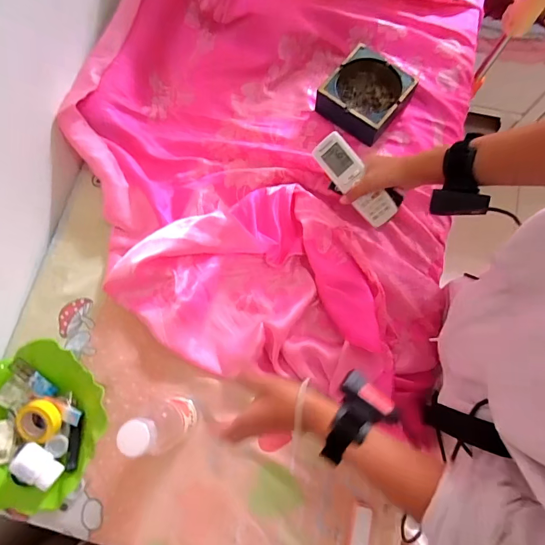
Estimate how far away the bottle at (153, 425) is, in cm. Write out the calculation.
Endpoints: (118, 450), (196, 409)
Physical size ≈ 11.8 cm
Apparent size = √((196 - 118)² + (450 - 409)²) = 88 px
Focal length ≈ 370 px
Distance from the camera = focal length · physical size / apparent size = 370 · 11.8 / 88 = 49.6 cm
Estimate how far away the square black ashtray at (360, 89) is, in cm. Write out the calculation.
Endpoints: (387, 60), (340, 129)
Physical size ≈ 16.1 cm
Apparent size = √((387 - 340)² + (129 - 60)²) = 83 px
Distance from the camera = focal length · physical size / apparent size = 370 · 16.1 / 83 = 71.8 cm
